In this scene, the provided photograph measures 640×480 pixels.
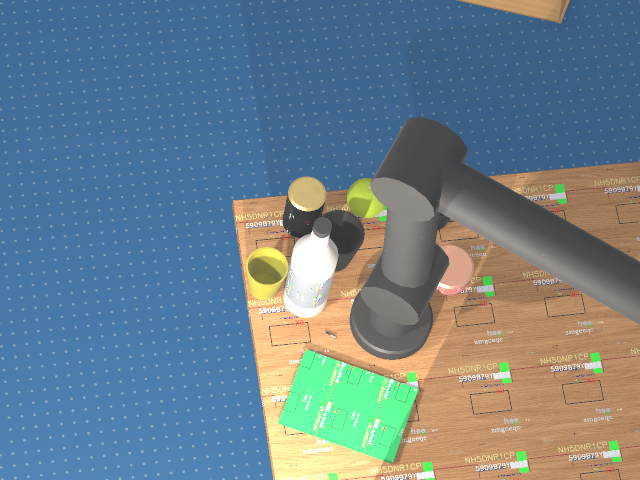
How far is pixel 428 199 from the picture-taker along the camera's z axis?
3572 mm

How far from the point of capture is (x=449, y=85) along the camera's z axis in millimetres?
5227

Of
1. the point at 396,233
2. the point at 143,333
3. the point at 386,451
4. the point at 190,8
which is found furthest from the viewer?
the point at 190,8

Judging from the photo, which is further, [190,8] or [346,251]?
[190,8]

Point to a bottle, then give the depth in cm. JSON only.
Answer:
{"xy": [311, 271], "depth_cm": 396.8}

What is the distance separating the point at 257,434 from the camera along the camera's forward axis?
191.08 inches

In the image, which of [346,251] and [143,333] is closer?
[346,251]

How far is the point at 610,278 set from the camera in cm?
358.2

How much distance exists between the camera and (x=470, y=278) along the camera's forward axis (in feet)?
13.675

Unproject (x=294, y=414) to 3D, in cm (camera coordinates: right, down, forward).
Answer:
(-4.3, 29.5, 405.5)

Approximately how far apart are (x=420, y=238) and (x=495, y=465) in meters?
0.515

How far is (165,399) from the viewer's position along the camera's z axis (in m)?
4.864

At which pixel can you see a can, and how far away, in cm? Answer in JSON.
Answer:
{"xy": [303, 206], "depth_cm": 409.2}

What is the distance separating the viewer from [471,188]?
359.1 cm

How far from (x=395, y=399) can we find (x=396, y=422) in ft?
0.136

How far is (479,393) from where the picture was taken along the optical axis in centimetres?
411.6

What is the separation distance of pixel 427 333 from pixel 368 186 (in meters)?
0.281

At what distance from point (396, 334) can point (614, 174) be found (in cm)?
53.6

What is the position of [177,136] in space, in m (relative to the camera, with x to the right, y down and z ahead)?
(-0.304, -0.221, 5.110)
